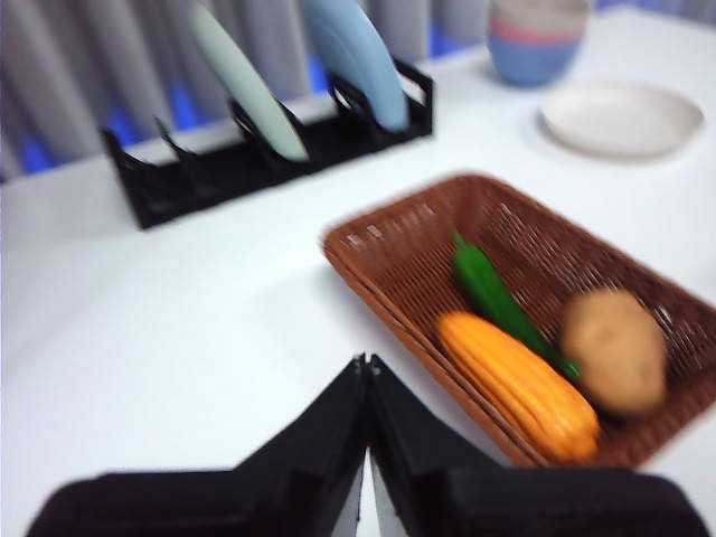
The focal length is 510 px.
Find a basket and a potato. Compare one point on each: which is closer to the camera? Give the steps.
Basket: pixel (394, 252), depth ≈ 49.5 cm
Potato: pixel (612, 336), depth ≈ 33.4 cm
Depths: 33.4 < 49.5
Closer: potato
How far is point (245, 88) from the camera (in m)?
0.53
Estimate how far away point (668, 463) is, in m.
0.34
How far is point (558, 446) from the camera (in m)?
0.30
